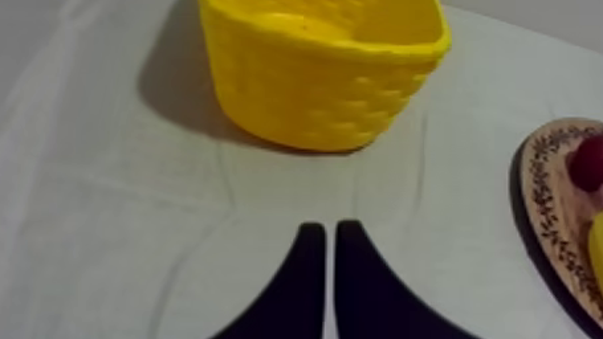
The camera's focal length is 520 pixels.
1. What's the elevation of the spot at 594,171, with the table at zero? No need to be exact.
It's 3 centimetres up.
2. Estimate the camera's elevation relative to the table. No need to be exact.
The camera is at 28 centimetres.
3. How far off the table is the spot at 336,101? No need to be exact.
Its height is 6 centimetres.
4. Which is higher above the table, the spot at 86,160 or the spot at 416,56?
It's the spot at 416,56.
